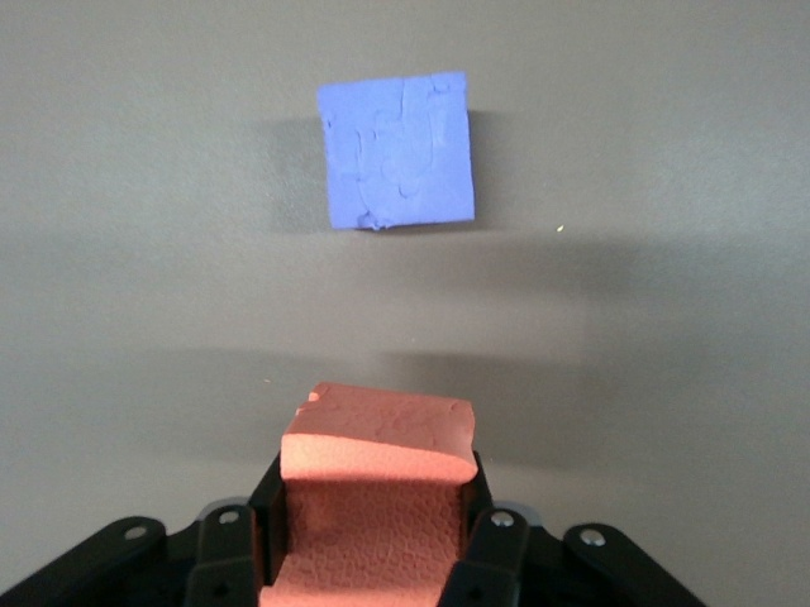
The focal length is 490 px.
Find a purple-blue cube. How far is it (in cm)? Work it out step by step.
Position in the image: (396, 153)
Endpoints: (390, 78), (404, 226)
Apparent span = √((404 − 390)² + (226 − 78)²) = 149 px
Physical span ≈ 5.9 cm
Depth = focal length × physical span / apparent span = 490 × 5.9 / 149 = 19.4 cm
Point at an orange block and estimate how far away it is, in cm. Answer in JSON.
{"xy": [376, 474], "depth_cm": 14.1}
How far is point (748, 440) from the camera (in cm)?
27.8
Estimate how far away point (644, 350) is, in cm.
27.1
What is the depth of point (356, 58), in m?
0.251
